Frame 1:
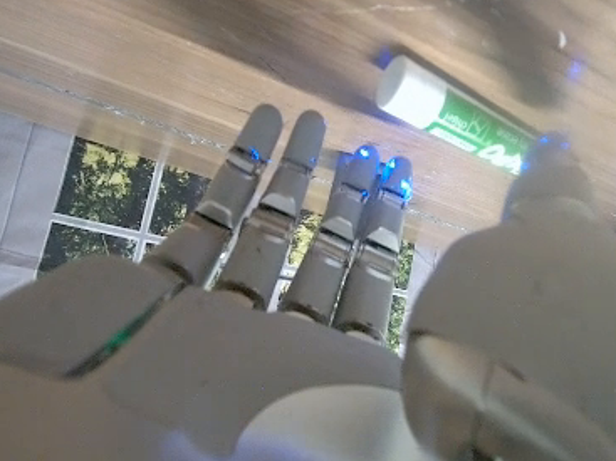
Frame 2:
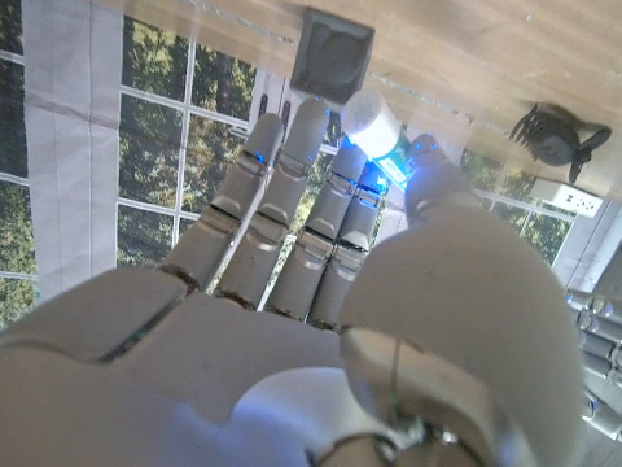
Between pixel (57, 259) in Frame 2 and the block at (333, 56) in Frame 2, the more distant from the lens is pixel (57, 259) in Frame 2.
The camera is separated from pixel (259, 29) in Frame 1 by 143 mm.
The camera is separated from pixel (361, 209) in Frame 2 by 127 mm.
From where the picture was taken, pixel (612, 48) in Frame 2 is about 140 mm away.
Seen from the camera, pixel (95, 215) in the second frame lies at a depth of 613 mm.
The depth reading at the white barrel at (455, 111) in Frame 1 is 119 mm.
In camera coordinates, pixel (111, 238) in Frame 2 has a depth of 629 mm.
